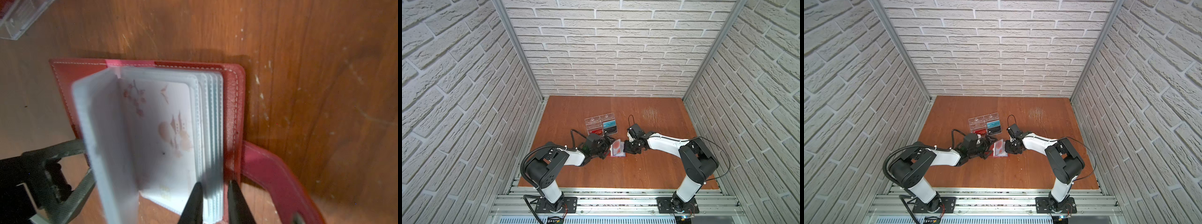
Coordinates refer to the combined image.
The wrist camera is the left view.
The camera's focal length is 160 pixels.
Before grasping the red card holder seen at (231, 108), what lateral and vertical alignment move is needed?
right by 9mm and up by 45mm
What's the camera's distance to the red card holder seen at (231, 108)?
85mm
